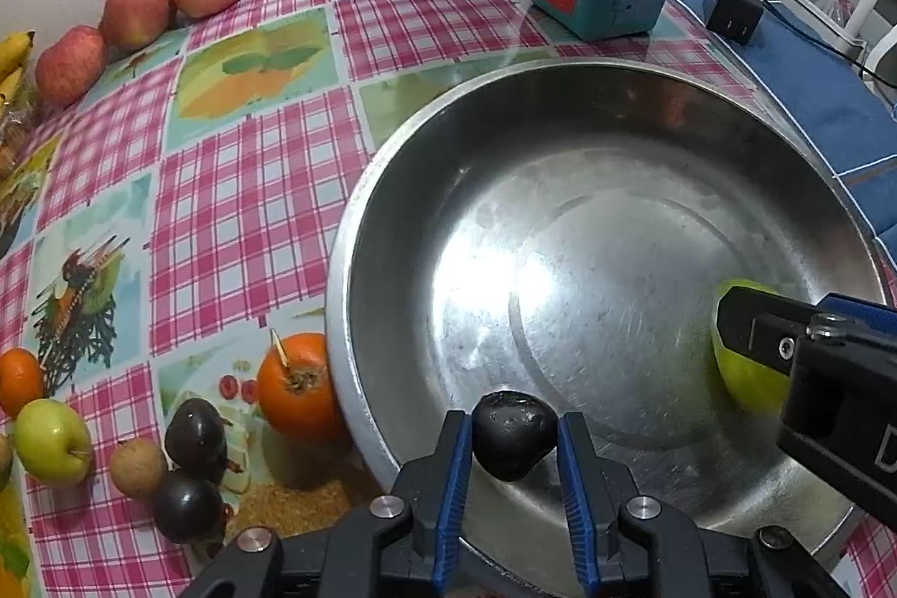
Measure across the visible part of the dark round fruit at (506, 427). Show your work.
True size ≈ 2.5 cm
Opposite edges: (480, 401), (539, 461)
Size in the image = √((539 − 480)² + (461 − 401)²) = 84 px
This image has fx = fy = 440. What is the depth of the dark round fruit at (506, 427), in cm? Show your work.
Distance from the camera = focal length × true size ÷ size in the image = 440 × 2.5 ÷ 84 = 13.1 cm
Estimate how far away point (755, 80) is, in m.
0.252
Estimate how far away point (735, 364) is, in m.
0.141
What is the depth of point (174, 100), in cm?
20.4
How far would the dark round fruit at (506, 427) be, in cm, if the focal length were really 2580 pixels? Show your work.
Distance from the camera = focal length × true size ÷ size in the image = 2580 × 2.5 ÷ 84 = 76.8 cm
